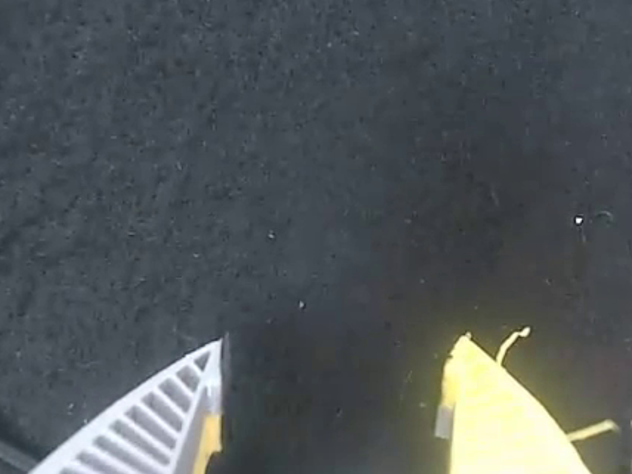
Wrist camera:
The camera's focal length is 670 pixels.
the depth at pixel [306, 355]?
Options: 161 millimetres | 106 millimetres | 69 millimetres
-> 161 millimetres
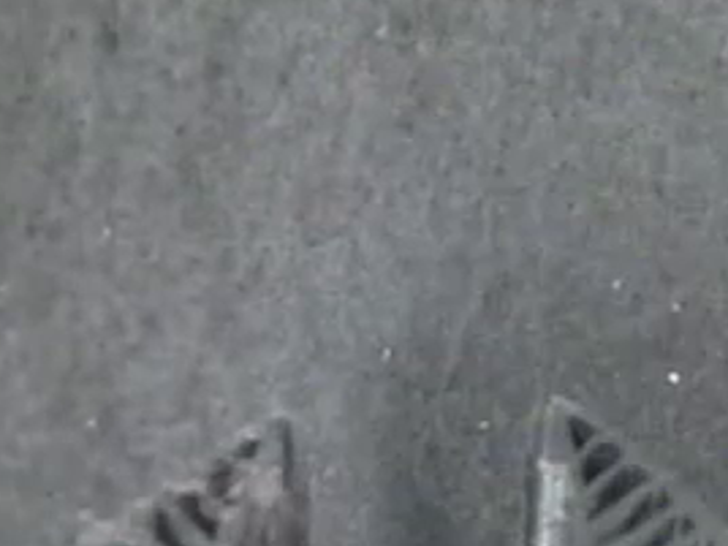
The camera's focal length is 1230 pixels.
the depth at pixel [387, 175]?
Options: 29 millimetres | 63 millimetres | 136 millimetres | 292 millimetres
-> 136 millimetres
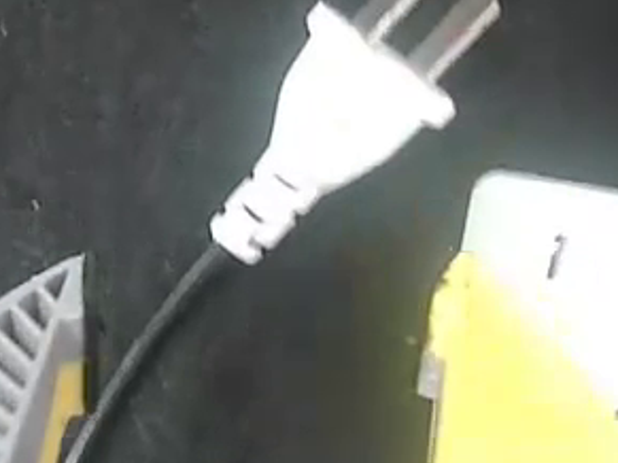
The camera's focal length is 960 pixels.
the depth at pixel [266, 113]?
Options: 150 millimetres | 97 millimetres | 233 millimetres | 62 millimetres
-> 150 millimetres
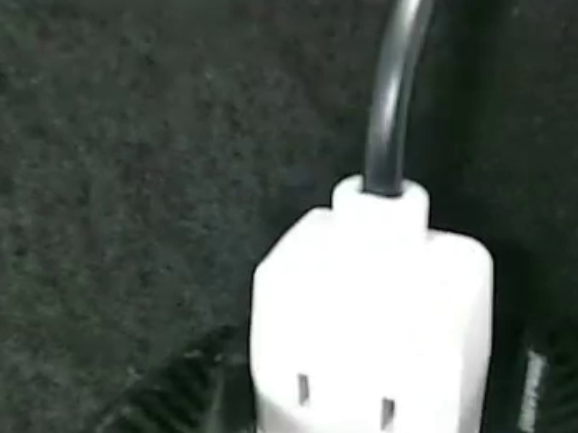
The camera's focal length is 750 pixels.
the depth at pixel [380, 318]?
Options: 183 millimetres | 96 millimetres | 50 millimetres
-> 96 millimetres
